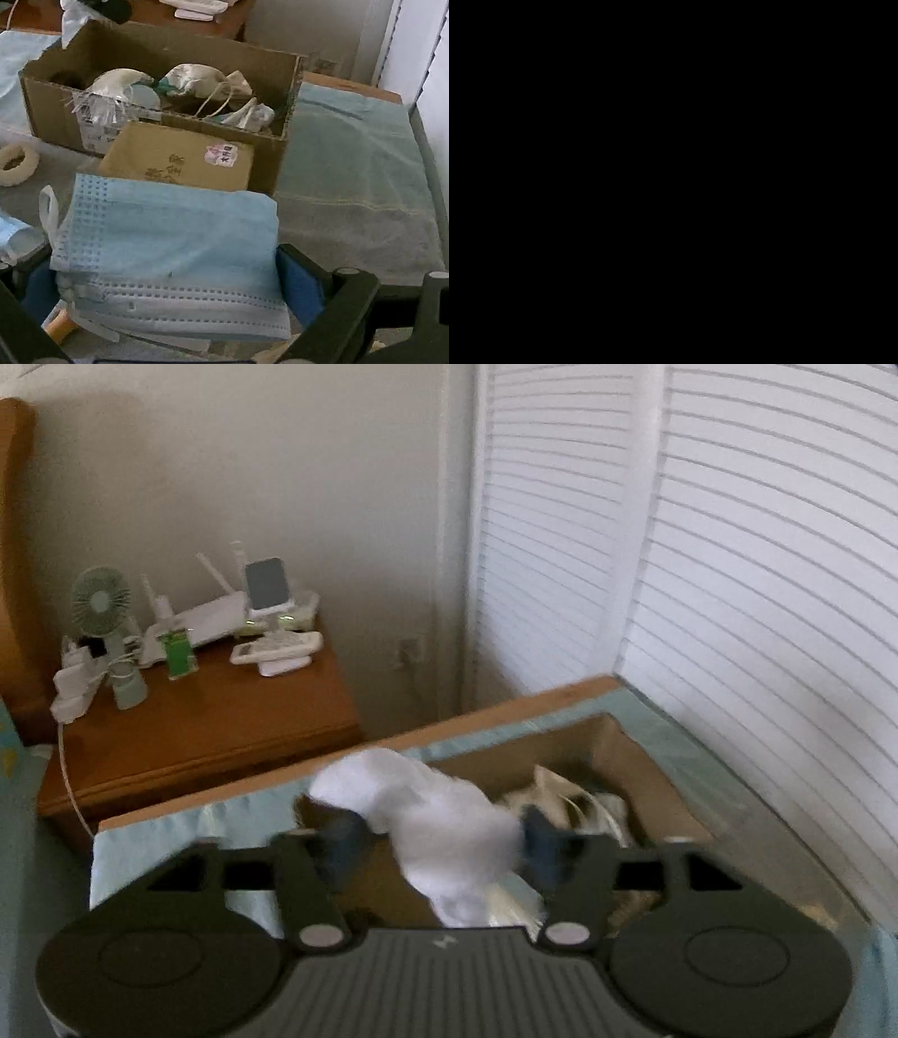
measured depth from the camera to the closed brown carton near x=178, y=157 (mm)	265
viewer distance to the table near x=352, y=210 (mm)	327
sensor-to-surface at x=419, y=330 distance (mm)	69
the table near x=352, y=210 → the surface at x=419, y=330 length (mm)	267
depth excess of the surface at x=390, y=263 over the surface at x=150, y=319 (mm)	177
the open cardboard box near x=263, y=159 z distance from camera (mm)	298
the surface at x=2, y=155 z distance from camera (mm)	317
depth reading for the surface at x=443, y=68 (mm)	429
